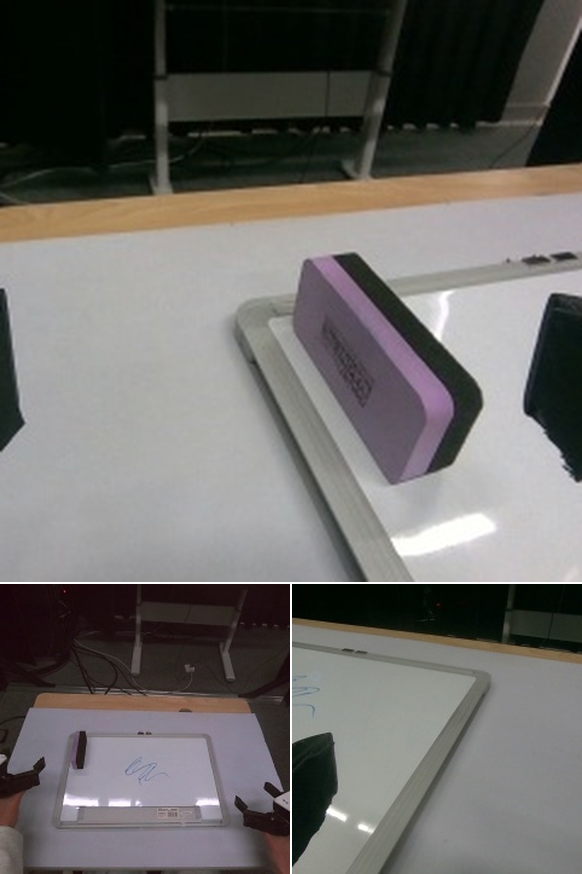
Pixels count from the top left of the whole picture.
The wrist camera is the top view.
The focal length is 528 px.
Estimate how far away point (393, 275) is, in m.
0.362
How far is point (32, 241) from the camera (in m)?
0.380
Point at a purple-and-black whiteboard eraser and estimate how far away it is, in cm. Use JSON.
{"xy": [384, 364], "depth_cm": 21.6}
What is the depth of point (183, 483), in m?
0.228
